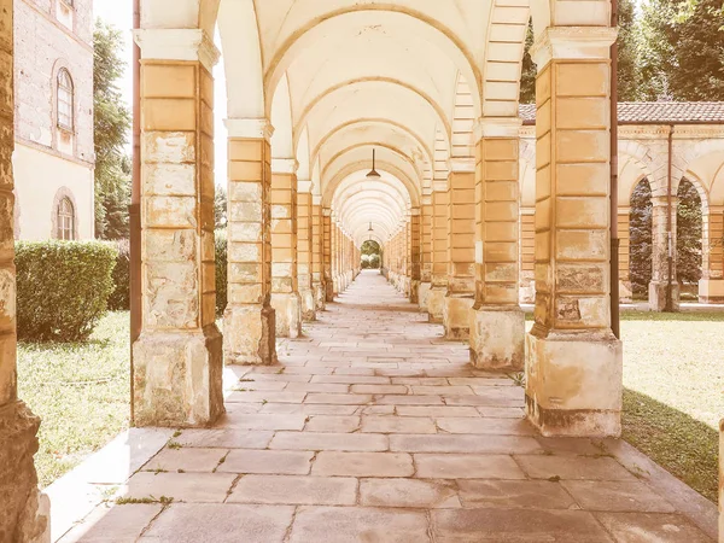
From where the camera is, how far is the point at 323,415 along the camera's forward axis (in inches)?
210

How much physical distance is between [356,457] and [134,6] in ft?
14.1

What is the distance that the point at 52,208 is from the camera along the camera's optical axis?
15.9m

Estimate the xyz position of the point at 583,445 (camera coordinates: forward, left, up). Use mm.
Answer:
(4500, -1731, -1363)

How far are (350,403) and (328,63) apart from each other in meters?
6.99

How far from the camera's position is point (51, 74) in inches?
617

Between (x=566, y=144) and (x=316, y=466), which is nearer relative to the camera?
(x=316, y=466)

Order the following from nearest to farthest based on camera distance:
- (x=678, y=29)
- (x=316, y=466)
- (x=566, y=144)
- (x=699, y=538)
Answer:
1. (x=699, y=538)
2. (x=316, y=466)
3. (x=566, y=144)
4. (x=678, y=29)

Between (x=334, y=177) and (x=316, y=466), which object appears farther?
(x=334, y=177)

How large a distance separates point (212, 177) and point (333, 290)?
54.7ft

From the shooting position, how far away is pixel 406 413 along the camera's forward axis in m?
5.45

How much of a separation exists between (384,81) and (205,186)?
6.98 meters

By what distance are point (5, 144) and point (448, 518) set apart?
2.80m

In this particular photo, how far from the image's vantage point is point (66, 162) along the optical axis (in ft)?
54.7

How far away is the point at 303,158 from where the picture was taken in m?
14.3

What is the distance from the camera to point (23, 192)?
14.5 m

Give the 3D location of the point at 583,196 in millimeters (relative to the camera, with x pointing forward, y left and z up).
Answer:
(4914, -1890, 644)

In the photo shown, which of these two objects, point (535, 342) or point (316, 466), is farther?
point (535, 342)

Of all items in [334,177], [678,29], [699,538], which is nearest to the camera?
[699,538]

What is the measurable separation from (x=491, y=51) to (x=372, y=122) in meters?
7.55

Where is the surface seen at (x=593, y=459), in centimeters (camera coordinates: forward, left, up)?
(418, -168, -136)

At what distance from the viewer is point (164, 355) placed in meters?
4.98

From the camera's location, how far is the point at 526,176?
19453 mm
